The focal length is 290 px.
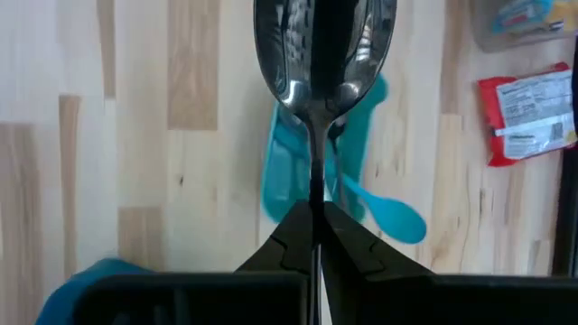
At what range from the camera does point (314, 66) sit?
96mm

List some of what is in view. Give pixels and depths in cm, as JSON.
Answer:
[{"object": "metal spoon", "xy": [323, 41], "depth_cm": 9.3}]

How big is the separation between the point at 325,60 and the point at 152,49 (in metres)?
0.231

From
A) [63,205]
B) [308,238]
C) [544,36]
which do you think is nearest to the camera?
[308,238]

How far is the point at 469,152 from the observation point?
37.9cm

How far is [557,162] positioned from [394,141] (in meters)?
0.280

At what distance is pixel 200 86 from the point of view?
0.281m

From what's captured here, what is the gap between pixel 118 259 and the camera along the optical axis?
273 millimetres

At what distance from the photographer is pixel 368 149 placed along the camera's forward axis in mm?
338

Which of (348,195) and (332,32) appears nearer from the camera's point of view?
(332,32)

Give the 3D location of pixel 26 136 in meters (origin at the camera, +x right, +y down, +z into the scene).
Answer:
(-0.221, -0.024, 0.246)

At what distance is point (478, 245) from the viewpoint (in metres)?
0.397

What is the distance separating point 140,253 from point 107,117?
0.129 meters

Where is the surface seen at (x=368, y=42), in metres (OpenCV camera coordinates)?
(0.026, -0.039, 0.094)

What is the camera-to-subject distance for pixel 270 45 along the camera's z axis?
95mm

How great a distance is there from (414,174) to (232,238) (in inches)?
8.93

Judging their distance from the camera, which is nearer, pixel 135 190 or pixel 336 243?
pixel 336 243

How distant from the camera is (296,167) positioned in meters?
0.312
